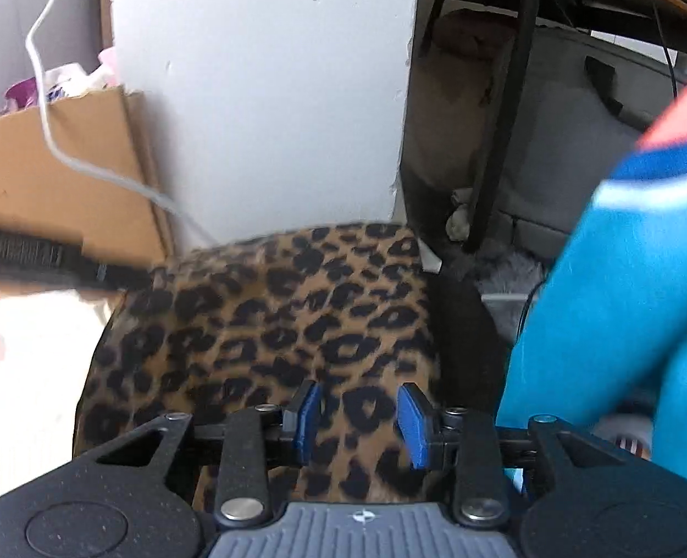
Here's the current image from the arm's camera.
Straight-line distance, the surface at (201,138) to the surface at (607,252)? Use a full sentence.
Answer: The Euclidean distance from the surface at (201,138) to the surface at (607,252) measures 285 mm.
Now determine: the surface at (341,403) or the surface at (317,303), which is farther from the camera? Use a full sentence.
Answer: Out of the surface at (341,403) and the surface at (317,303), the one further from the camera is the surface at (317,303).
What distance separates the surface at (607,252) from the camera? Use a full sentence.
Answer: In this image, the depth of the surface at (607,252) is roughly 101 mm.
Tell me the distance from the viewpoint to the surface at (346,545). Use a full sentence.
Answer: The z-distance from the camera to the surface at (346,545) is 49 mm.
